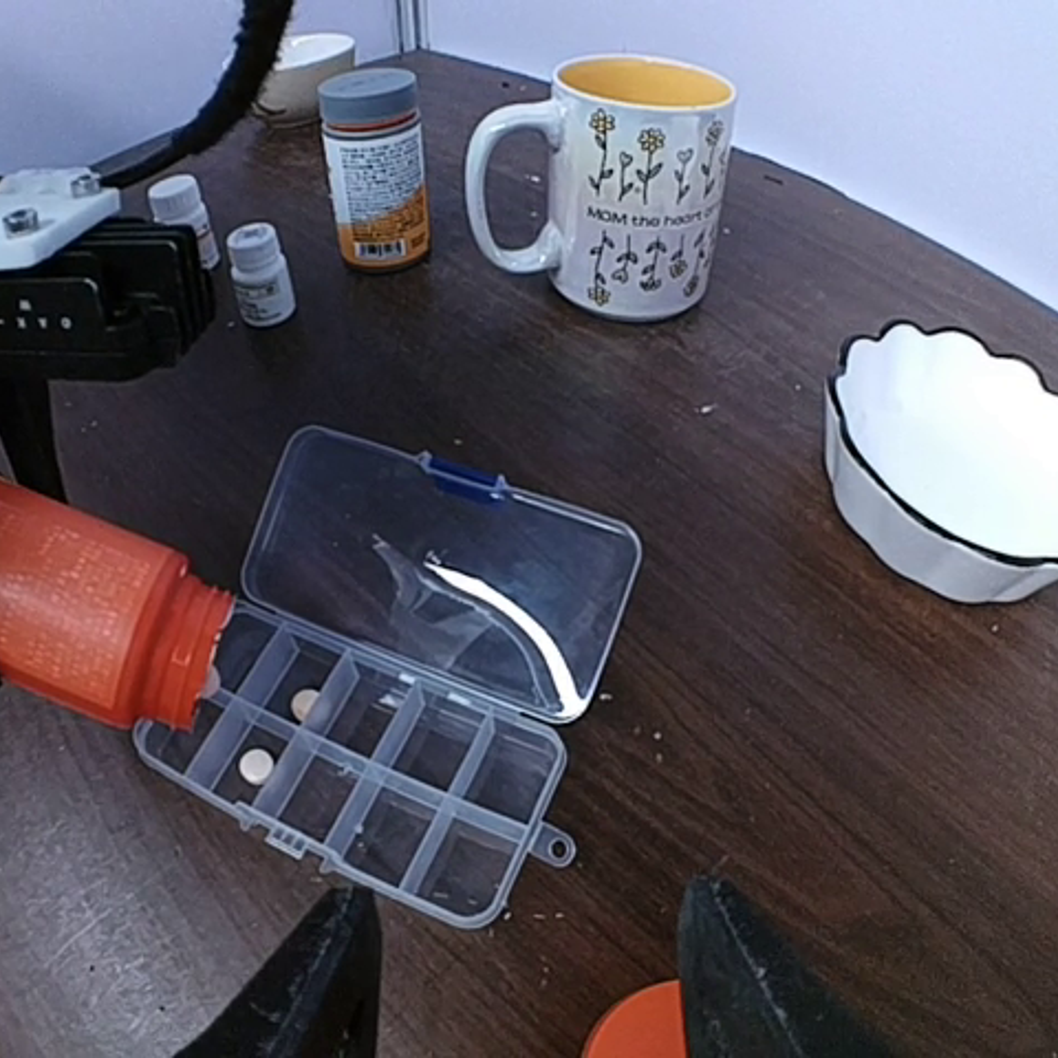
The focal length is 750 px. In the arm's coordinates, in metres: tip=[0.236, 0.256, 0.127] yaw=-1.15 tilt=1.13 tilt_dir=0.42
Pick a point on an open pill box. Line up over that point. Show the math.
Open pill box: at (516, 849)
Going straight down, the gripper lands at: (532, 996)
Error right in the image ≈ -0.003 m
Error up in the image ≈ 0.042 m
Image right, in the arm's axes = (cos(yaw), sin(yaw)) = (cos(-1.15), sin(-1.15)) = (0.408, -0.913)
Image up, in the arm's axes = (-sin(yaw), cos(yaw)) = (0.913, 0.408)
Move = error right * image right + error up * image up = -0.003 * (0.408, -0.913) + 0.042 * (0.913, 0.408) = (0.037, 0.020) m
Goal = tip + move = (0.236, 0.256) + (0.037, 0.020) = (0.273, 0.276) m
Distance to move = sqrt(0.037^2 + 0.020^2) = 0.042 m
Lined up before the move (within 0.02 m)? 0.042 >= 0.02, so no
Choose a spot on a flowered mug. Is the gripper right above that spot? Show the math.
Flowered mug: at (649, 188)
Going straight down, the gripper lands at: (532, 996)
Error right in the image ≈ 0.060 m
Error up in the image ≈ 0.293 m
Image right, in the arm's axes = (cos(yaw), sin(yaw)) = (cos(-1.15), sin(-1.15)) = (0.408, -0.913)
Image up, in the arm's axes = (-sin(yaw), cos(yaw)) = (0.913, 0.408)
Move = error right * image right + error up * image up = 0.060 * (0.408, -0.913) + 0.293 * (0.913, 0.408) = (0.292, 0.065) m
Goal = tip + move = (0.236, 0.256) + (0.292, 0.065) = (0.528, 0.321) m
Distance to move = sqrt(0.292^2 + 0.065^2) = 0.299 m
Lined up (within 0.02 m)? 0.299 >= 0.02, so no
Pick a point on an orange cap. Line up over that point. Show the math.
Orange cap: at (649, 1026)
Going straight down, the gripper lands at: (532, 996)
Error right in the image ≈ 0.033 m
Error up in the image ≈ -0.010 m
Image right, in the arm's axes = (cos(yaw), sin(yaw)) = (cos(-1.15), sin(-1.15)) = (0.408, -0.913)
Image up, in the arm's axes = (-sin(yaw), cos(yaw)) = (0.913, 0.408)
Move = error right * image right + error up * image up = 0.033 * (0.408, -0.913) + (-0.010) * (0.913, 0.408) = (0.004, -0.034) m
Goal = tip + move = (0.236, 0.256) + (0.004, -0.034) = (0.240, 0.222) m
Distance to move = sqrt(0.004^2 + (-0.034)^2) = 0.034 m
Lined up before the move (within 0.02 m)? 0.034 >= 0.02, so no
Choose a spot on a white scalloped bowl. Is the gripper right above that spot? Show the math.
White scalloped bowl: at (968, 461)
Going straight down, the gripper lands at: (532, 996)
Error right in the image ≈ 0.206 m
Error up in the image ≈ 0.197 m
Image right, in the arm's axes = (cos(yaw), sin(yaw)) = (cos(-1.15), sin(-1.15)) = (0.408, -0.913)
Image up, in the arm's axes = (-sin(yaw), cos(yaw)) = (0.913, 0.408)
Move = error right * image right + error up * image up = 0.206 * (0.408, -0.913) + 0.197 * (0.913, 0.408) = (0.264, -0.108) m
Goal = tip + move = (0.236, 0.256) + (0.264, -0.108) = (0.500, 0.148) m
Distance to move = sqrt(0.264^2 + (-0.108)^2) = 0.285 m
Lined up (within 0.02 m)? 0.285 >= 0.02, so no
